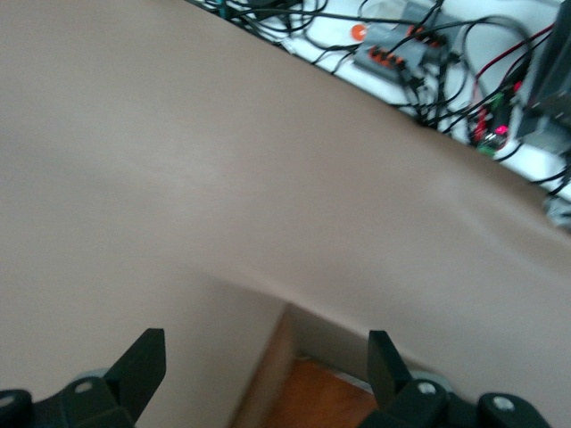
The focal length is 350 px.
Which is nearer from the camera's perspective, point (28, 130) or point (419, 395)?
point (419, 395)

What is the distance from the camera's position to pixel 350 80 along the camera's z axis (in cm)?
55.7

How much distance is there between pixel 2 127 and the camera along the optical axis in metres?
0.532

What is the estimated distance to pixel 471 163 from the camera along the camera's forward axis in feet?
1.840

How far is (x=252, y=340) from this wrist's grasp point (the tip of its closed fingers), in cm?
40.0

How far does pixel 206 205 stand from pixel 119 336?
9.63 inches

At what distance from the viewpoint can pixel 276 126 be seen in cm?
55.0

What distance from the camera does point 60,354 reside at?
1.737 feet

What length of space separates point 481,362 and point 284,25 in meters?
0.632

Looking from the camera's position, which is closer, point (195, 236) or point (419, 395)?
point (419, 395)

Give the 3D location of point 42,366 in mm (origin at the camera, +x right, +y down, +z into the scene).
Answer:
(-379, 229, 528)

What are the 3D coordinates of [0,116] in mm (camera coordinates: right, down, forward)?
(-446, -157, 532)

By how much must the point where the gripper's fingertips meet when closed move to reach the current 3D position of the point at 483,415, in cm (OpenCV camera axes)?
(6.5, -0.7, -6.8)

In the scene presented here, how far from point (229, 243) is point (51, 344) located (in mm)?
316

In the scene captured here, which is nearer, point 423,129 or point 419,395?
point 419,395

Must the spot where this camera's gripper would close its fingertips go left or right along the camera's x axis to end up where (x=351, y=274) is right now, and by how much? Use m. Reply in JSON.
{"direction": "right", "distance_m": 0.111}

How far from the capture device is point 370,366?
0.147 m

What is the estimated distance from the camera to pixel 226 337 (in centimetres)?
53.9

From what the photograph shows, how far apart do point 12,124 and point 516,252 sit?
82.7 centimetres

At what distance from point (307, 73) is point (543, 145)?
15.84 inches

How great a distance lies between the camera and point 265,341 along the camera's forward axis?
0.540 metres

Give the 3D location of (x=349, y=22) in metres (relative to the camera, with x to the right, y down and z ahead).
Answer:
(0.099, -0.318, 0.559)

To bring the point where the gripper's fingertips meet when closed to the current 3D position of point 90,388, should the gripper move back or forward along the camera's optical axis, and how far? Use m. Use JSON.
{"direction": "back", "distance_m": 0.061}

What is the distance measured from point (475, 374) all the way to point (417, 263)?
20.4 cm

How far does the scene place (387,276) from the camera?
21.69 inches
